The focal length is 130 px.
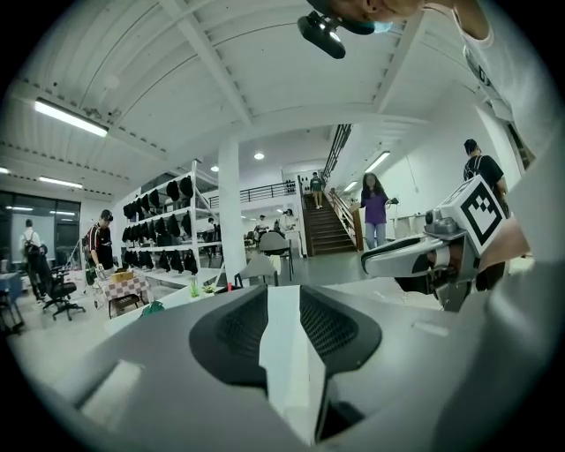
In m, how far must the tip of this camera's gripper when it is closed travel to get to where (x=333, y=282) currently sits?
1.928

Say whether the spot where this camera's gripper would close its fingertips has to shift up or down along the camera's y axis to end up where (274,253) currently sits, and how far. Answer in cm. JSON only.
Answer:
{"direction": "down", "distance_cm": 41.0}

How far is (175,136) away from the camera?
163.2 centimetres

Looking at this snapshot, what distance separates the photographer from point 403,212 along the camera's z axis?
266.4cm

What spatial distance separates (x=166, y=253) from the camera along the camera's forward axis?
129.1 centimetres

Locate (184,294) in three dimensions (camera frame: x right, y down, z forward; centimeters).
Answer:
(-59.6, 42.9, 63.6)

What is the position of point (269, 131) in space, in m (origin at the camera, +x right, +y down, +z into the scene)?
(-0.220, -1.374, 1.772)

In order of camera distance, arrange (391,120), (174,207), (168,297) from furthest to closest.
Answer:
(391,120) > (174,207) > (168,297)

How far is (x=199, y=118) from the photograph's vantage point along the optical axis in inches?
58.26

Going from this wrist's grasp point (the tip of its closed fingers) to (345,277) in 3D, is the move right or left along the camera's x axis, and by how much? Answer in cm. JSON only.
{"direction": "right", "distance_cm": 91.6}

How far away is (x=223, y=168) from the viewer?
1.729 m

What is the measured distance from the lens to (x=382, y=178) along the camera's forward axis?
338.4 cm

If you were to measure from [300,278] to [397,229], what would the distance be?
2.647 meters

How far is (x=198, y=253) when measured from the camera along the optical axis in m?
1.247

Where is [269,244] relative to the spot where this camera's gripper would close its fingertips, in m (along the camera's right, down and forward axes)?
(-0.220, 0.263, 1.795)

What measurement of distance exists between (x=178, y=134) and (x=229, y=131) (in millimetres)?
913

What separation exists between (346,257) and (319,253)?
0.794 metres

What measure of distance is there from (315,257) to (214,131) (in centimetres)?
335.2

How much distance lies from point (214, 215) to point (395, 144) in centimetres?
423.5

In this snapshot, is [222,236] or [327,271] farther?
[327,271]

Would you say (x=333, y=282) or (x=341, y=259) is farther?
(x=341, y=259)

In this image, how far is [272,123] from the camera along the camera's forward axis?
65.77 inches

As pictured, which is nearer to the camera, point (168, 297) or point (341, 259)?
point (168, 297)

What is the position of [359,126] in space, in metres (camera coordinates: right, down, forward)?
(1.405, -1.804, 1.971)

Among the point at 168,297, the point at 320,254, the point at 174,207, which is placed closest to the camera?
the point at 168,297

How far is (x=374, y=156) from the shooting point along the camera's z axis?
305.2 cm

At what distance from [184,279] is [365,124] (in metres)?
3.599
